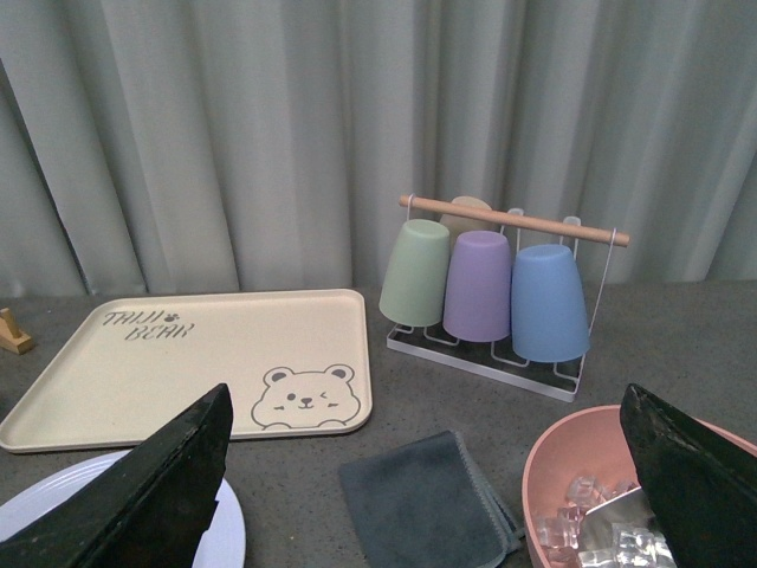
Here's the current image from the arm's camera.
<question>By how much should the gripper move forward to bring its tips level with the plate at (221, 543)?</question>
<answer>5.4 inches</answer>
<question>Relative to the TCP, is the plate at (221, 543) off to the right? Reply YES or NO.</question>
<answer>NO</answer>
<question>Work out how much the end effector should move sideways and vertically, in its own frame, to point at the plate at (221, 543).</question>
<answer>5.1 inches to the left and 11.1 inches down</answer>
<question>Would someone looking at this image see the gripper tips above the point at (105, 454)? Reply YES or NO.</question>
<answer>YES</answer>
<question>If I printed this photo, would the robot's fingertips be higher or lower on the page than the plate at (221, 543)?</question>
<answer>higher</answer>
